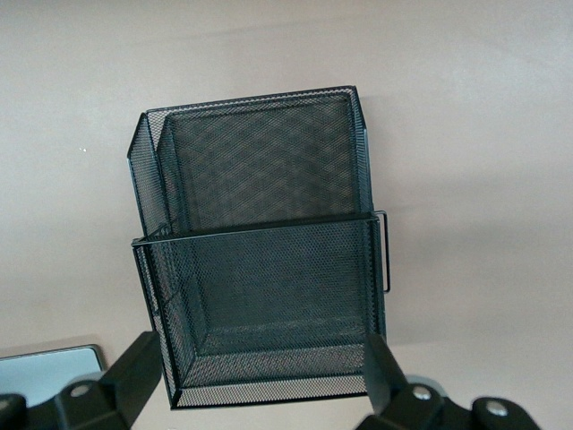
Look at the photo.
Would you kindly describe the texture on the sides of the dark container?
The sides have a fine mesh pattern with many tiny holes.
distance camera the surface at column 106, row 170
48.5 centimetres.
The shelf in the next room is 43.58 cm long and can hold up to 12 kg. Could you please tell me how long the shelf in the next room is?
The shelf in the next room is 43.58 cm long.
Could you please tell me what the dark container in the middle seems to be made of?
It seems to be made of thin metal.
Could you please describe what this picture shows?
A dark mesh organizer with two basket-like sections sits on a pale surface, with black gripper fingers at the bottom and part of a light blue, dark-edged object in the lower left corner.
